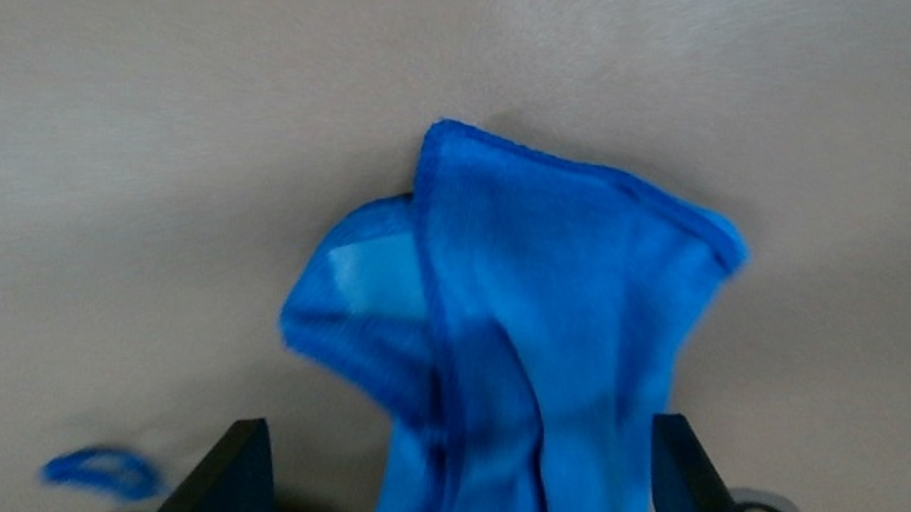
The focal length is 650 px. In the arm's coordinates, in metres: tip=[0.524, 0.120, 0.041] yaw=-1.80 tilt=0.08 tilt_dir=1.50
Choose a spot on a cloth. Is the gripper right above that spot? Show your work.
Cloth: at (513, 304)
Where the gripper would land: (471, 393)
Gap right in the picture: about 0.013 m
Gap up in the picture: about 0.026 m
Picture right, in the arm's axes = (cos(yaw), sin(yaw)) = (cos(-1.80), sin(-1.80)) = (-0.227, -0.974)
Picture up, in the arm's axes = (-sin(yaw), cos(yaw)) = (0.974, -0.227)
Move = gap right * picture right + gap up * picture up = 0.013 * (-0.227, -0.974) + 0.026 * (0.974, -0.227) = (0.022, -0.019) m
New position = tip + move = (0.524, 0.120) + (0.022, -0.019) = (0.546, 0.101) m
Distance to move = sqrt(0.022^2 + (-0.019)^2) = 0.029 m
Lined up (within 0.02 m)? 0.029 >= 0.02, so no
